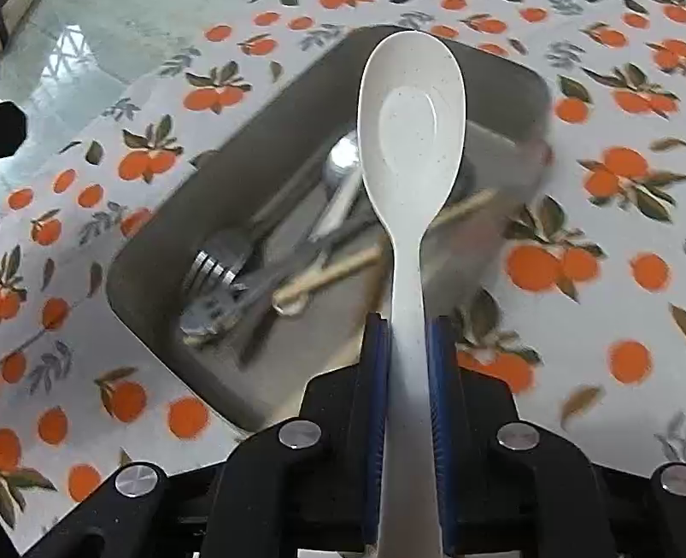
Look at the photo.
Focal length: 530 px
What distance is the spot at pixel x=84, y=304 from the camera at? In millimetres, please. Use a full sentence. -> The camera is separated from the spot at pixel x=84, y=304 by 275 millimetres.
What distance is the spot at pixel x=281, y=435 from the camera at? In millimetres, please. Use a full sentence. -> The camera is separated from the spot at pixel x=281, y=435 by 84 millimetres.
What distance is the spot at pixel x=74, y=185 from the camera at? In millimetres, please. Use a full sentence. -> The camera is separated from the spot at pixel x=74, y=185 by 328 millimetres.
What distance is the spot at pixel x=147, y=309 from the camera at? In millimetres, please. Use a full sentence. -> The camera is separated from the spot at pixel x=147, y=309 by 236 millimetres.
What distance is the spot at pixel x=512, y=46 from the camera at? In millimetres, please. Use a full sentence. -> The camera is separated from the spot at pixel x=512, y=46 by 320 millimetres.
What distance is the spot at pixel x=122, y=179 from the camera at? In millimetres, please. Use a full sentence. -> The camera is separated from the spot at pixel x=122, y=179 by 321 millimetres.
